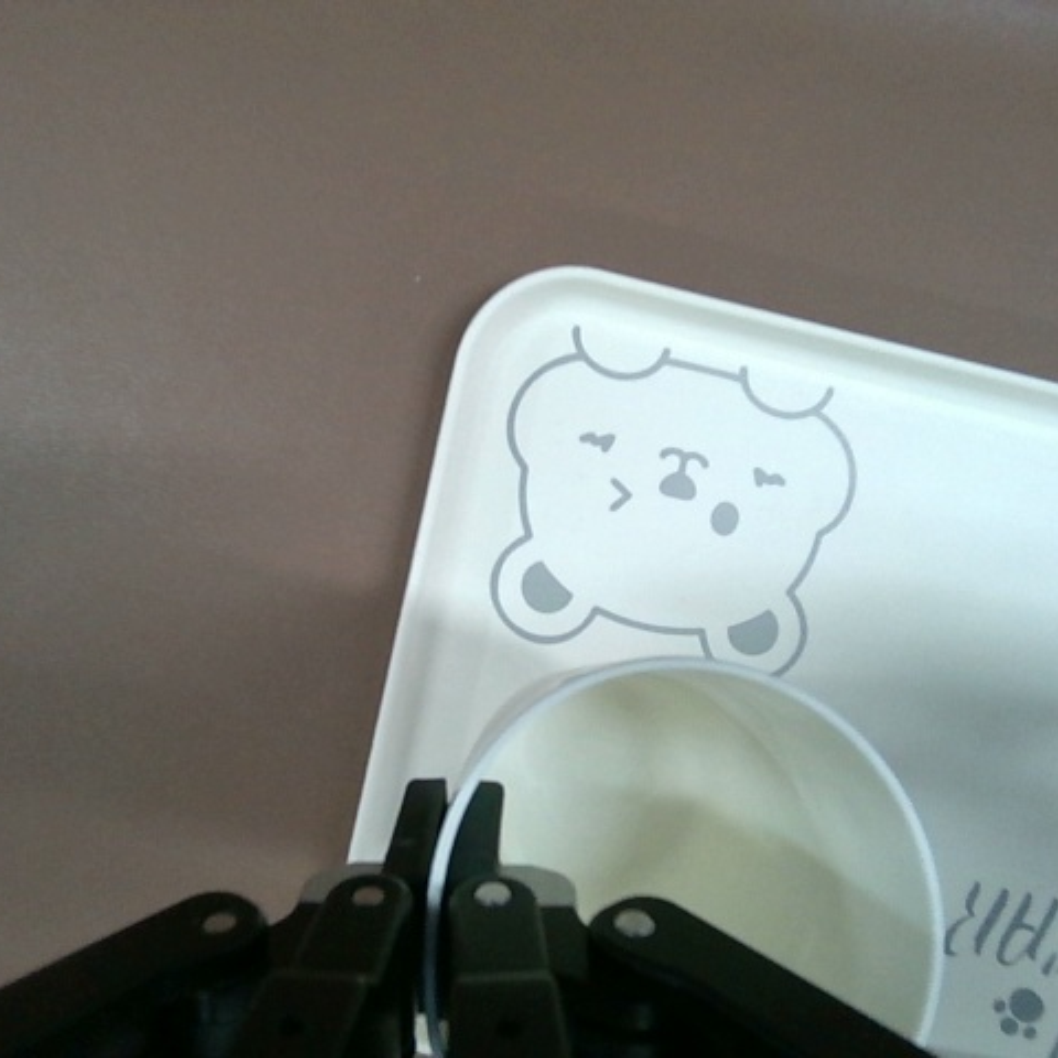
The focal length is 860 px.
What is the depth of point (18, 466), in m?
0.237
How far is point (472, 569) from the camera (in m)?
0.242
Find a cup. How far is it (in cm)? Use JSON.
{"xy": [697, 783], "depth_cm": 21.2}
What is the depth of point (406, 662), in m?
0.239
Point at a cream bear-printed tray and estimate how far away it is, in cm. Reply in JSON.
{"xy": [955, 549], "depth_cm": 25.3}
